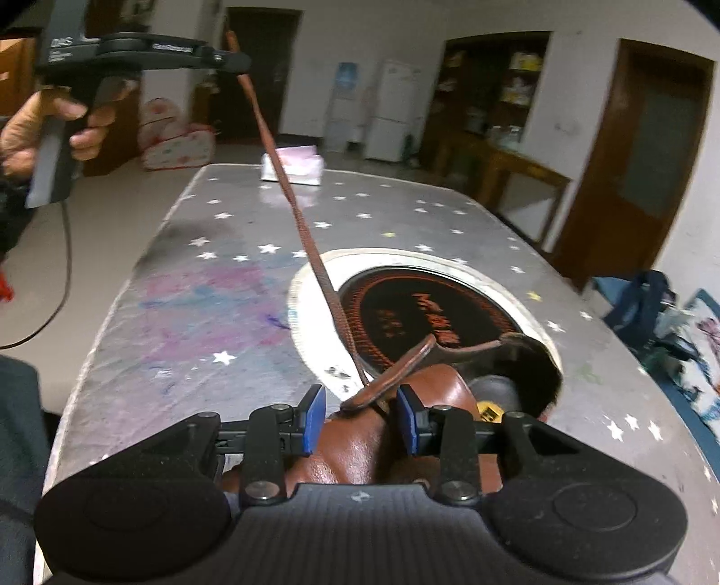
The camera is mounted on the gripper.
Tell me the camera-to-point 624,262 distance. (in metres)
1.79
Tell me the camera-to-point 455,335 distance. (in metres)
0.36
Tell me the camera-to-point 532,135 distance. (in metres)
2.39
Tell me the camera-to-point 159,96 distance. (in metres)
2.58
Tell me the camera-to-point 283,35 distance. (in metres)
3.24
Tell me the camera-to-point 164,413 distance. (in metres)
0.20
